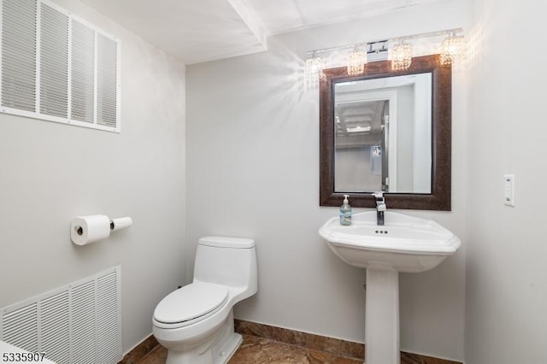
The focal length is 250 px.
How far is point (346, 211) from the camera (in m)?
1.58
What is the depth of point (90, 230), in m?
1.28
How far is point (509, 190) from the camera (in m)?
0.99
